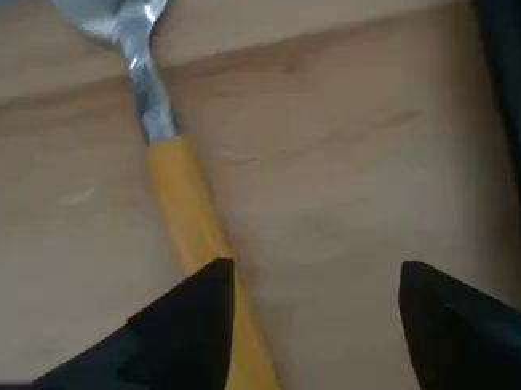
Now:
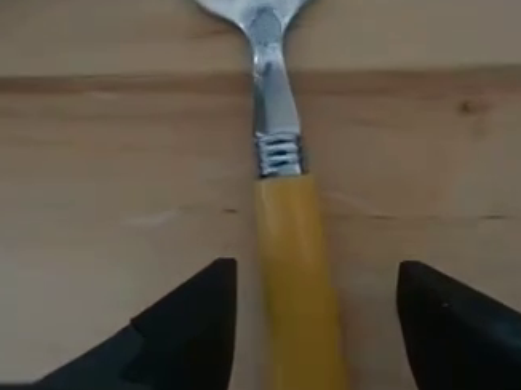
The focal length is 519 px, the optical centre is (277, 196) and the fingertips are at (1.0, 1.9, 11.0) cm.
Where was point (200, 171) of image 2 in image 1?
[106, 155]
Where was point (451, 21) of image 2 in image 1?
[267, 9]
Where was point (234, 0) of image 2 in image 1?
[106, 23]
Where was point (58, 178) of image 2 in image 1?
out of view
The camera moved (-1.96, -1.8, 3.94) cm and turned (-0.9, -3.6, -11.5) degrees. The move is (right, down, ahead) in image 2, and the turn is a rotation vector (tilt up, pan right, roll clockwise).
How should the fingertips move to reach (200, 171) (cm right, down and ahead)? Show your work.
Same point in image 1: (106, 155)
Lens distortion: small
Without the rotation = (106, 155) rotated by (0.9, 3.6, 11.5) degrees = (153, 118)
Disparity in y = 118 − 171 = -53 px
Pixels from centre = 118 − 196 = -78 px
Depth = (focal length × move down − pixels from centre × move ahead) ÷ disparity = (519 × (-1.8) − (-78) × 3.94) ÷ (-53) = (-934.2 − (-307.32)) ÷ (-53) = -626.88 ÷ (-53) = 11.8 cm
Right of the camera = (x − centre x) × depth ÷ focal length = (200 − 277) × 11.8 ÷ 519 = -1.8 cm
Down from the camera = (y − centre y) × depth ÷ focal length = (171 − 196) × 11.8 ÷ 519 = -0.6 cm
Offset = (right, down, depth) − fingertips = (-1.8, -0.6, 11.8) − (1.0, 1.9, 11.0) = (-2.8, -2.5, 0.8) cm
Is that point where the fingertips would close? no
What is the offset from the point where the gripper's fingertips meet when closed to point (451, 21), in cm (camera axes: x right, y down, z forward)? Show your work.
Same point in image 1: (267, 9)
Lens distortion: small
Without the rotation = (267, 9) rotated by (0.9, 3.6, 11.5) degrees = (338, 4)
Disparity in x = 338 − 451 = -113 px
Pixels from centre = 338 − 277 = 61 px
Depth = (focal length × move right − pixels from centre × move ahead) ÷ disparity = (519 × (-1.96) − 61 × 3.94) ÷ (-113) = (-1017.24 − 240.34) ÷ (-113) = -1257.58 ÷ (-113) = 11.1 cm
Right of the camera = (x − centre x) × depth ÷ focal length = (451 − 277) × 11.1 ÷ 519 = 3.7 cm
Down from the camera = (y − centre y) × depth ÷ focal length = (21 − 196) × 11.1 ÷ 519 = -3.7 cm
Offset = (right, down, depth) − fingertips = (3.7, -3.7, 11.1) − (1.0, 1.9, 11.0) = (2.7, -5.6, 0.1) cm
Is that point where the fingertips would close? no
